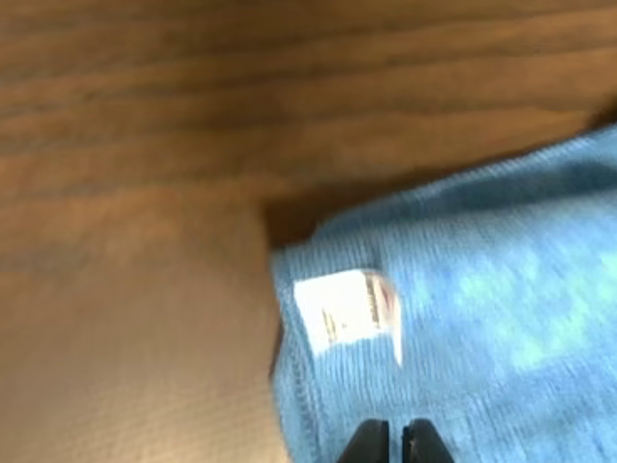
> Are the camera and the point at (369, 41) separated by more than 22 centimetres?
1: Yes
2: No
2
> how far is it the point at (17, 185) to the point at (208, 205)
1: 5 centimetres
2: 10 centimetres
1
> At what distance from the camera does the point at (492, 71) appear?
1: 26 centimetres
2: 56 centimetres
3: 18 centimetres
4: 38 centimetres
3
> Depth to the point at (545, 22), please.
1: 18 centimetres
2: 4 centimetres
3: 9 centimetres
1
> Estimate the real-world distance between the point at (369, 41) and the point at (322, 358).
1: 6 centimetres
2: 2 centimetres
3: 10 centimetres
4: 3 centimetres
3
